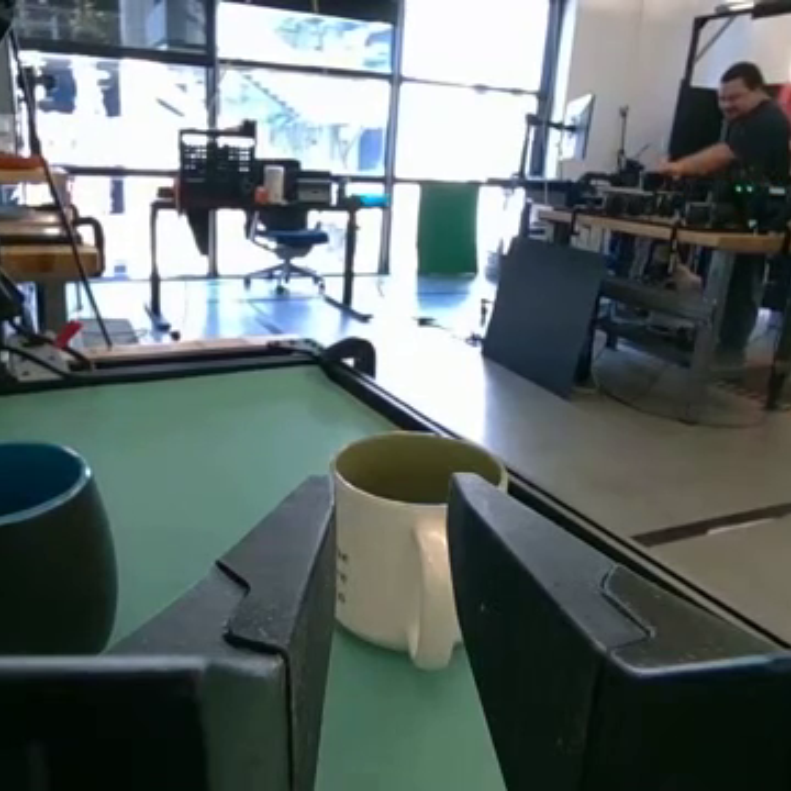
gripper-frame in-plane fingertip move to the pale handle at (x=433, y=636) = Right: 3.5 cm; down: 17.5 cm.
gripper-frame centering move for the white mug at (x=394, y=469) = Right: 2.1 cm; down: 12.8 cm.
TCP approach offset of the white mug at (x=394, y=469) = 27.7 cm.
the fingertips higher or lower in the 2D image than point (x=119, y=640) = Higher.
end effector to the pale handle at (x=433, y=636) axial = 18.9 cm.
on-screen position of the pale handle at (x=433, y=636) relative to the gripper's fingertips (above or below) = Below.
